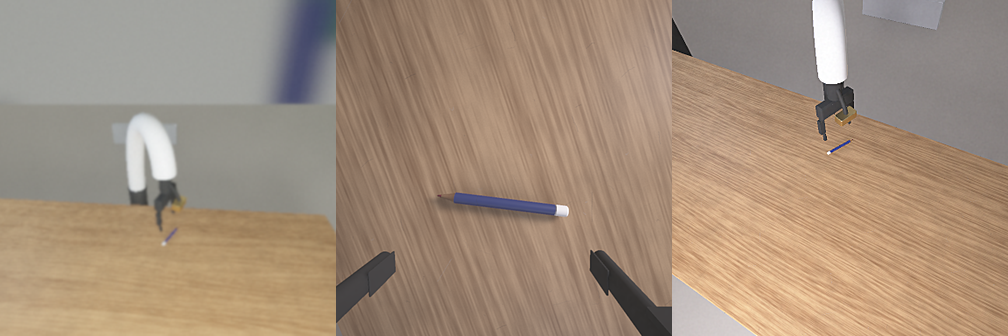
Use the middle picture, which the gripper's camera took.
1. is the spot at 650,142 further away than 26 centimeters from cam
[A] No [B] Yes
[A] No
